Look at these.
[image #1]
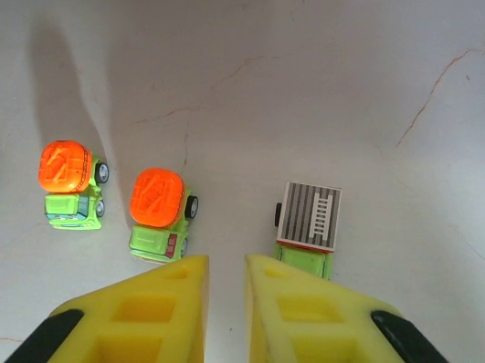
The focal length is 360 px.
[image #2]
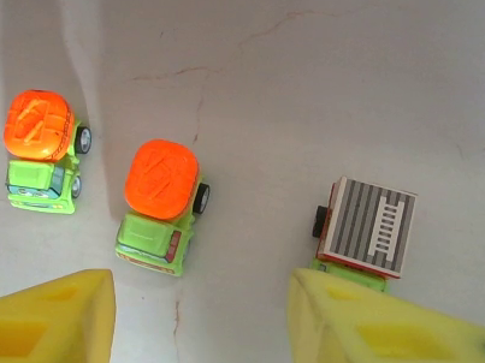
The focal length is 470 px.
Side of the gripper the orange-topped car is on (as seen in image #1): left
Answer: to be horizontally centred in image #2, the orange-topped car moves right.
